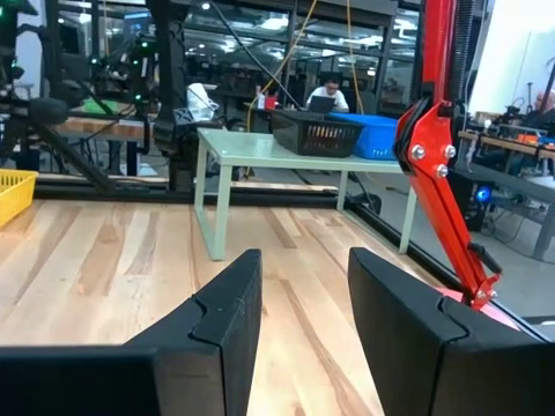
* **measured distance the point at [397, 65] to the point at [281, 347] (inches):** 204.2
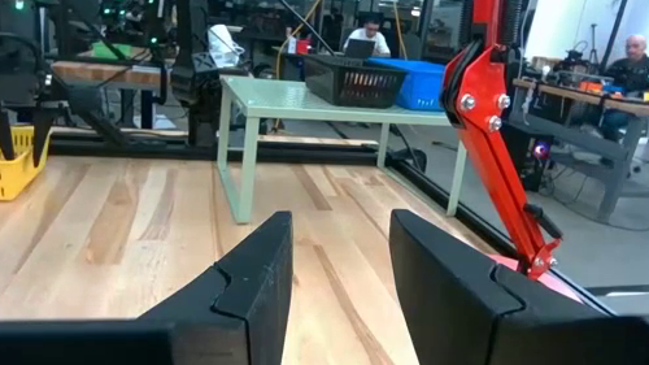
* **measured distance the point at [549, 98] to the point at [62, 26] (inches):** 135.8
